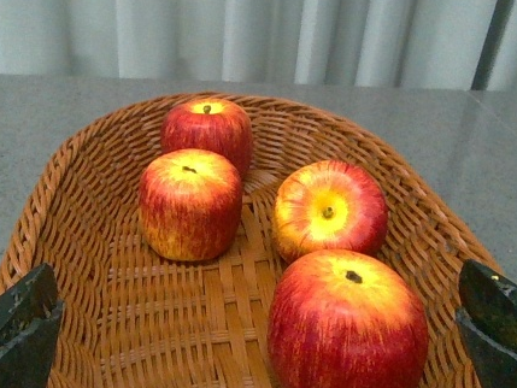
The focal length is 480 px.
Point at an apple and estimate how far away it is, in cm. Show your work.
Position in the image: (346, 323)
Opposite edges: (269, 319), (426, 358)
Span in pixels = √((426 - 269)² + (358 - 319)²) = 162 px
True span ≈ 6.5 cm
Distance from the camera = focal length × true span / span in pixels = 480 × 6.5 / 162 = 19.3 cm
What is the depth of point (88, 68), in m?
0.70
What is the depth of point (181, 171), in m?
0.29
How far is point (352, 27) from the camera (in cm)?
64.2
